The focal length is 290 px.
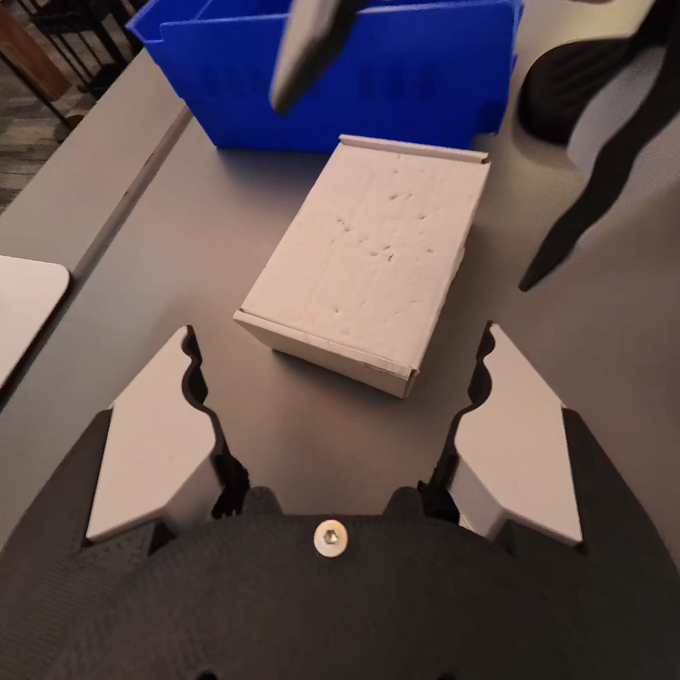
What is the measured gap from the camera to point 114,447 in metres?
0.07

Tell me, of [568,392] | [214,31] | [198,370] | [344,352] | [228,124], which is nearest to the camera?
[198,370]

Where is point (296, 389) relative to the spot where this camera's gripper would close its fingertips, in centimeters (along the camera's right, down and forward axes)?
(-2.9, 4.9, 4.4)

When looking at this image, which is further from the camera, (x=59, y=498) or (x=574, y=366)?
(x=574, y=366)

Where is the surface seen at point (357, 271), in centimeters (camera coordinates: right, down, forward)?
(1.0, -3.9, 16.3)

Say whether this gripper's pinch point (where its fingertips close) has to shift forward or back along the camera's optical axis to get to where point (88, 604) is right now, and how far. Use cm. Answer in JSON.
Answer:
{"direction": "back", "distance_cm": 10.7}

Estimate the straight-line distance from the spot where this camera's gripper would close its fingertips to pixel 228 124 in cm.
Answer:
26.3

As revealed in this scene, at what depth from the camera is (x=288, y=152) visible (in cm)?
29.7

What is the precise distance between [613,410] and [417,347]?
0.411 feet

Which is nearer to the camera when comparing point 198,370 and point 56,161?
point 198,370

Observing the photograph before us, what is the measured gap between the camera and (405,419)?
17.9 centimetres

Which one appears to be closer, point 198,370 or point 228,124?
point 198,370

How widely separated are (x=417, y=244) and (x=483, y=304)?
0.239ft

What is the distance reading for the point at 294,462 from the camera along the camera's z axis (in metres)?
0.18

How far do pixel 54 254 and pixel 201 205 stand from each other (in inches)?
6.34

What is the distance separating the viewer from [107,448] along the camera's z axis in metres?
0.07

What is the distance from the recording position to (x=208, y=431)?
0.07 meters

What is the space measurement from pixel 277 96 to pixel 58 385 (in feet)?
0.89

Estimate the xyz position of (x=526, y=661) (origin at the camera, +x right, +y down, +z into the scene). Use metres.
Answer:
(0.025, 0.043, 0.038)

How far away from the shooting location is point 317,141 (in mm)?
275

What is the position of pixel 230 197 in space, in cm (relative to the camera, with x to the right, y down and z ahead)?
(-10.9, -14.2, 28.3)

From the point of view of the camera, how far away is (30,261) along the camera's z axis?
286 mm

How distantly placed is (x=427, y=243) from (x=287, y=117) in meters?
0.20

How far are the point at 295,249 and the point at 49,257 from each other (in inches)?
11.61

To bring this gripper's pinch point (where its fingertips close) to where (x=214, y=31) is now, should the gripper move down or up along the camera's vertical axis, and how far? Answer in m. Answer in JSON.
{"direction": "up", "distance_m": 0.211}

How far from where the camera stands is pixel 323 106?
0.787 ft

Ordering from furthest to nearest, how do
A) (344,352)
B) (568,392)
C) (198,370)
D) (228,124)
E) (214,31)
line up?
(228,124), (214,31), (568,392), (344,352), (198,370)
